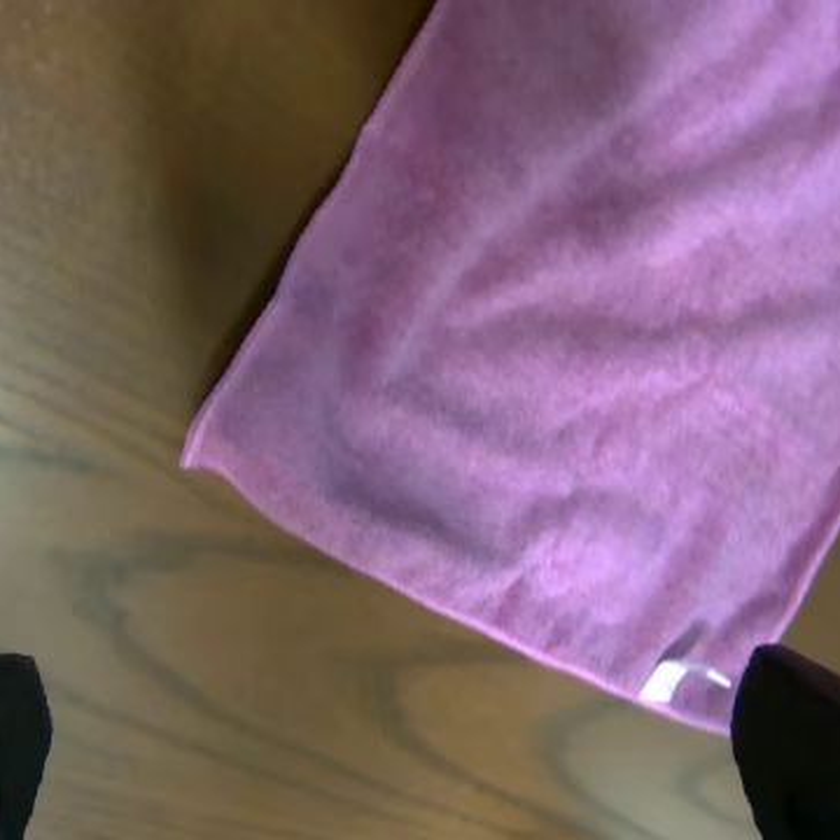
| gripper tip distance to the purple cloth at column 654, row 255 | 23.6 cm |
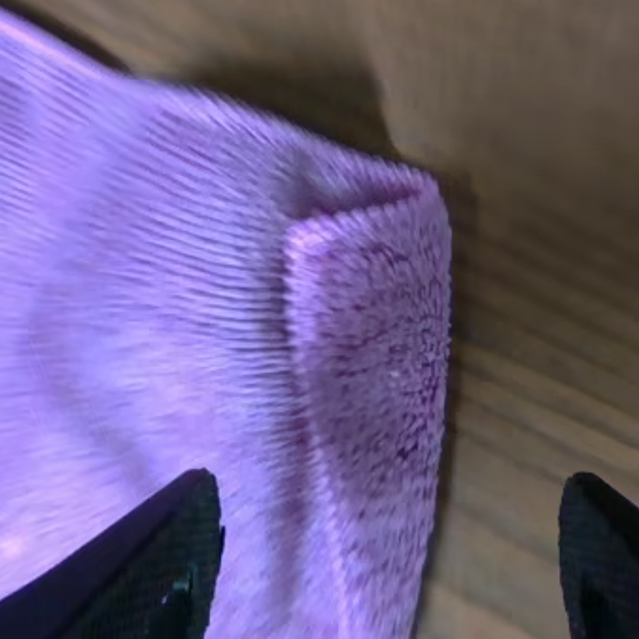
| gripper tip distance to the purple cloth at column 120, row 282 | 8.1 cm |
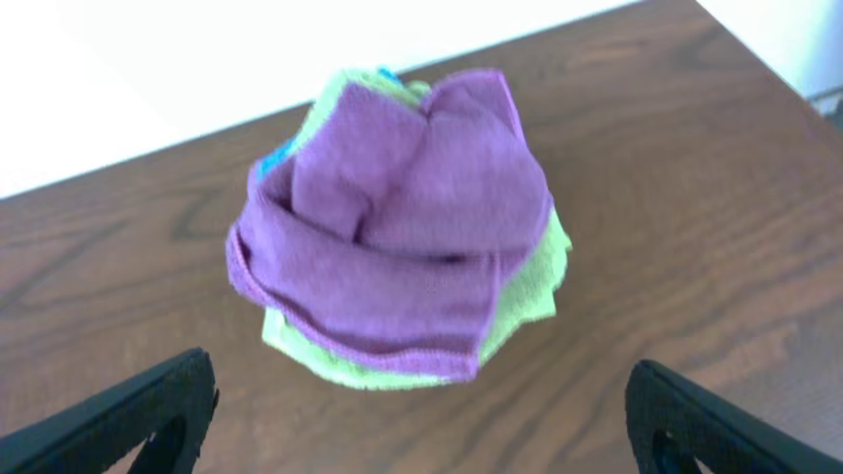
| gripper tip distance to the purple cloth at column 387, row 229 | 12.2 cm |
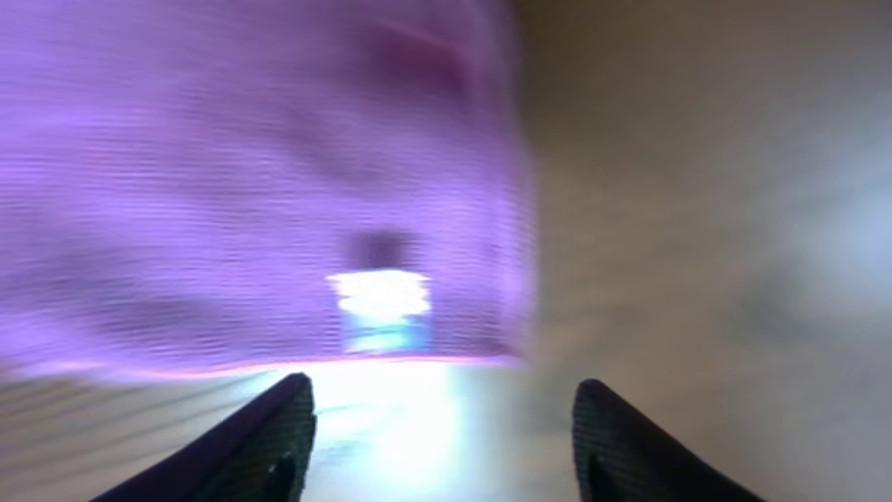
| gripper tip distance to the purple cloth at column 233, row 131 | 10.9 cm |
